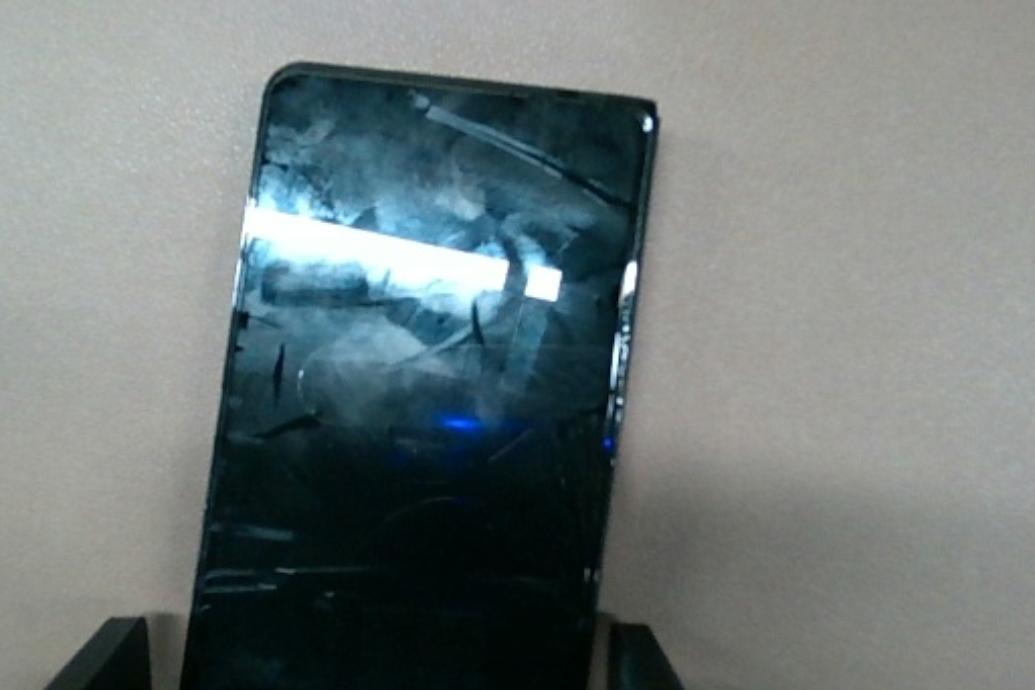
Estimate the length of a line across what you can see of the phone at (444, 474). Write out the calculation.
True size ≈ 7.1 cm
Edge pixels: (214, 443), (609, 497)
Size in pixels = √((609 - 214)² + (497 - 443)²) = 399 px
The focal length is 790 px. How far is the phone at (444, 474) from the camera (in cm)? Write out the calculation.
Depth = focal length × true size / size in pixels = 790 × 7.1 / 399 = 14.1 cm
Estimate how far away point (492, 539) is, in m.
0.138
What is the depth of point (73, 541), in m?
0.154
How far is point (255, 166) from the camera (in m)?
0.143
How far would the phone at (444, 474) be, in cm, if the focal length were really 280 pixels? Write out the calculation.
Depth = focal length × true size / size in pixels = 280 × 7.1 / 399 = 5.0 cm
